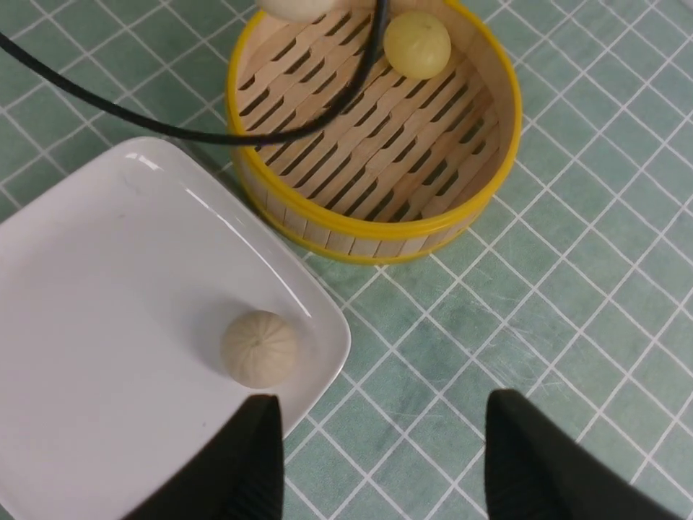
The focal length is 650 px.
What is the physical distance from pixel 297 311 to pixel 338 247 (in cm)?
5.6

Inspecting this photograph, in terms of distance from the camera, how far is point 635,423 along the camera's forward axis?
1.625 feet

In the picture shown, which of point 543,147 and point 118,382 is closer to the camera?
point 118,382

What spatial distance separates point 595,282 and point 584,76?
202 millimetres

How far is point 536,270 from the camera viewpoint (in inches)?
20.88

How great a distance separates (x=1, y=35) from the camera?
0.531 m

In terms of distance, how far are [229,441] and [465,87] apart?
492 millimetres

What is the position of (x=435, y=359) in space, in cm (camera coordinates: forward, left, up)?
(49.2, -6.7, -7.5)

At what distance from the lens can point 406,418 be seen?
473 mm

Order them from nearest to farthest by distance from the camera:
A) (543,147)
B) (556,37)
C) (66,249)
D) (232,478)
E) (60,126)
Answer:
(232,478)
(66,249)
(60,126)
(543,147)
(556,37)

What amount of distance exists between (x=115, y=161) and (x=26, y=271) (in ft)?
0.331

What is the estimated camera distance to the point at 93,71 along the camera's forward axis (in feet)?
1.773

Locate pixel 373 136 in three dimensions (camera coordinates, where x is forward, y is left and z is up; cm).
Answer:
(52.3, -2.2, 9.8)

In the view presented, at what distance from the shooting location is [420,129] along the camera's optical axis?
53.1 centimetres

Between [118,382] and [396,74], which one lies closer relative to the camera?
[118,382]

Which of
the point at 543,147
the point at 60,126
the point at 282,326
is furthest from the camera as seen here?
the point at 543,147

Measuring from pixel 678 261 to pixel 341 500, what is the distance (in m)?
0.344

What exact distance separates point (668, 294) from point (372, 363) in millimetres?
257

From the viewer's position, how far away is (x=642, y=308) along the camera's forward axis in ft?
1.744

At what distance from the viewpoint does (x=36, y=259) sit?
18.67 inches

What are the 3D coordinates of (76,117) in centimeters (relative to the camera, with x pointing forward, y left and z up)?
(52.3, 21.2, 11.2)

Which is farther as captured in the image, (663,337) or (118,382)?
(663,337)

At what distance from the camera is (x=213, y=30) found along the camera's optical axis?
1.872 ft
